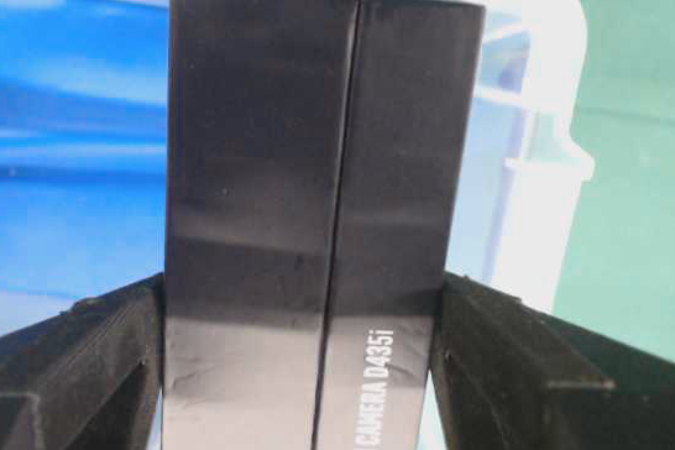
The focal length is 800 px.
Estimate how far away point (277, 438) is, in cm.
15.7
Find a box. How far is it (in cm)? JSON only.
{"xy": [312, 244], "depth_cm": 14.2}
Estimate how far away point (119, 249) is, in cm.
40.7
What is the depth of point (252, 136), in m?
0.134
